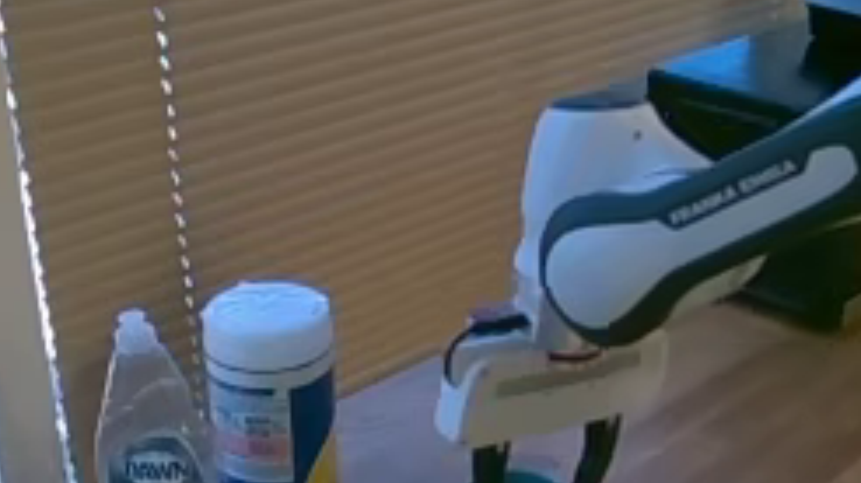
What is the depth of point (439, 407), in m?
1.047
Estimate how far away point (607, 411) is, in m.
1.102
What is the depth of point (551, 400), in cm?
106.5
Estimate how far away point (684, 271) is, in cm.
84.2
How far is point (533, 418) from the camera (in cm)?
106.4
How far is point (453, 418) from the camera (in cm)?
103.3
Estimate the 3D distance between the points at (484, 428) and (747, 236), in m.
0.287
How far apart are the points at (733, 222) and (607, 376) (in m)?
0.279
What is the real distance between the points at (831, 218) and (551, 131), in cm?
24.1
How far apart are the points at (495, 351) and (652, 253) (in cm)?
19.4
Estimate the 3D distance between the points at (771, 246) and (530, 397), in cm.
27.7
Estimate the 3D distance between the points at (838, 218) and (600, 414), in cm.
34.0
